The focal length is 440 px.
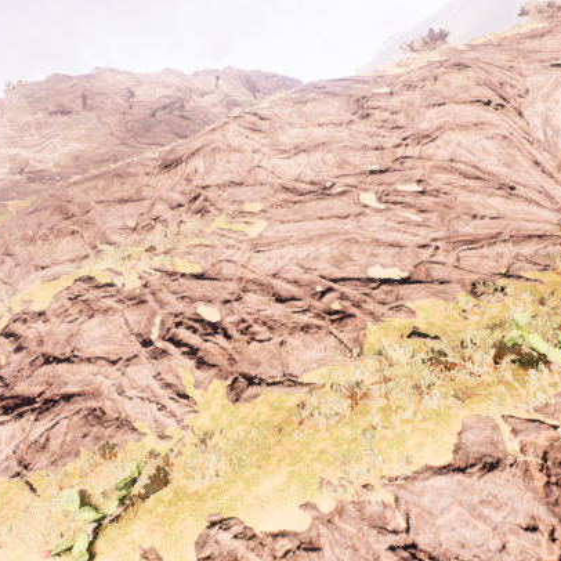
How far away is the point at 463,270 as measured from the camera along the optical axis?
5974 millimetres

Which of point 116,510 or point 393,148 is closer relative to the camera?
point 116,510

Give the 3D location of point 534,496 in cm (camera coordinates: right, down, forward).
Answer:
(160, 136, 289)

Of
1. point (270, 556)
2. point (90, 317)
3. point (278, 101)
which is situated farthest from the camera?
point (278, 101)

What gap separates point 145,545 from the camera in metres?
3.39

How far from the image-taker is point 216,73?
129 ft

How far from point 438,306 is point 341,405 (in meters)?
2.25

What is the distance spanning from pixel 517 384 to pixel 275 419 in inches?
91.7

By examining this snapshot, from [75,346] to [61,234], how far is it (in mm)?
5369

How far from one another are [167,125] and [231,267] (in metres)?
25.8

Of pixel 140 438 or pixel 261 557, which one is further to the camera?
pixel 140 438

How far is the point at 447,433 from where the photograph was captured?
3.38 metres

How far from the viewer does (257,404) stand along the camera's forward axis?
4972 mm

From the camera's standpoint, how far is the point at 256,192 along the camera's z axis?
31.0 feet

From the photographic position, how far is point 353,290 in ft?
20.1

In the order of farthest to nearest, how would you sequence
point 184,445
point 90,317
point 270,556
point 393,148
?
point 393,148 > point 90,317 > point 184,445 > point 270,556

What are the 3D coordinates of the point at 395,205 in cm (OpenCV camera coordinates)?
(198, -132, 762)

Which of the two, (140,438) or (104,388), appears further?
(104,388)

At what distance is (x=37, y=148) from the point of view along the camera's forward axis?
2716 cm

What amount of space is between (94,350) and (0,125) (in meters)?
29.5

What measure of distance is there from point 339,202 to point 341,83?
18.3ft

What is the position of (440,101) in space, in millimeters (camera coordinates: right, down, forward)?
(3457, -3911, 9532)

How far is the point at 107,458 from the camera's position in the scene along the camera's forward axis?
4789 millimetres
